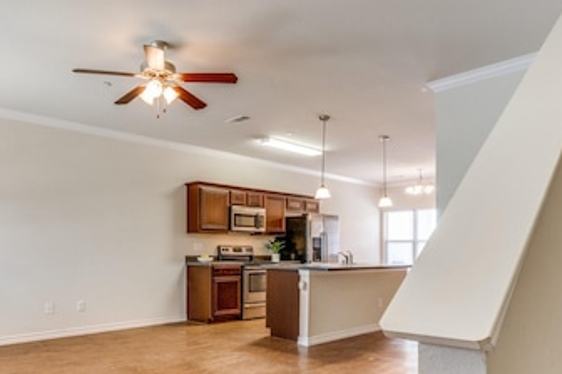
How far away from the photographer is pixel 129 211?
5963mm

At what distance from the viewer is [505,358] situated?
31.0 inches

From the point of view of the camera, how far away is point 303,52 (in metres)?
3.73

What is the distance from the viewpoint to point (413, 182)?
10.2 metres

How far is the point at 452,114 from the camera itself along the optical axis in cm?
441

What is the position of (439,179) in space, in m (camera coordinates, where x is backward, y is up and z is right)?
(-4.36, 0.03, 1.45)

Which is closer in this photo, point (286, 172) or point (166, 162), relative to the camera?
point (166, 162)

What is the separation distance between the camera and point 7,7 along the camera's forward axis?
293 cm

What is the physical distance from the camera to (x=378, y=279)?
599cm

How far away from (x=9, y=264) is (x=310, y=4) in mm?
4198

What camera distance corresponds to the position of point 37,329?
15.8 feet

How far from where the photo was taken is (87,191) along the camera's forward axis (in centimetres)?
555

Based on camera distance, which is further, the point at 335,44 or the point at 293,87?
the point at 293,87

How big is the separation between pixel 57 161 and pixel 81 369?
274 cm

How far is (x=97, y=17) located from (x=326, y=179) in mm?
6786

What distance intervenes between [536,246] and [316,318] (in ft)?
13.9

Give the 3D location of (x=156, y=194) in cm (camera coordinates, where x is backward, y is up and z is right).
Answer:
(-631, -13, -183)

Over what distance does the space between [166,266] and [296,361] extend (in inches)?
114

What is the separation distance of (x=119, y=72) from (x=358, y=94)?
7.64 feet

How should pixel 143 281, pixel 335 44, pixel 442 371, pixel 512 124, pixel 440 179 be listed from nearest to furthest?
pixel 442 371 → pixel 512 124 → pixel 335 44 → pixel 440 179 → pixel 143 281

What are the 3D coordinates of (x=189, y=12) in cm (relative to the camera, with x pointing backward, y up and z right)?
(-308, 113, -62)

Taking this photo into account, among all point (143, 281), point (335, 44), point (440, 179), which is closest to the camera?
point (335, 44)

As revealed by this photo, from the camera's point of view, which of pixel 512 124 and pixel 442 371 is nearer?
pixel 442 371
